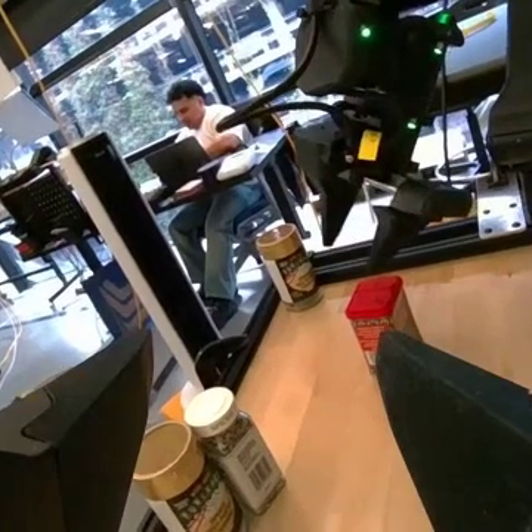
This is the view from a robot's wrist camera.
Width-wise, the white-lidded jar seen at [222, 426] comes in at 4 cm.
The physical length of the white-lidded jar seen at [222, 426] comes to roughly 11 cm.
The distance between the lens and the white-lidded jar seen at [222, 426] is 38 cm.
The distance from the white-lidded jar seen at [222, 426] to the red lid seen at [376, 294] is 20 cm.
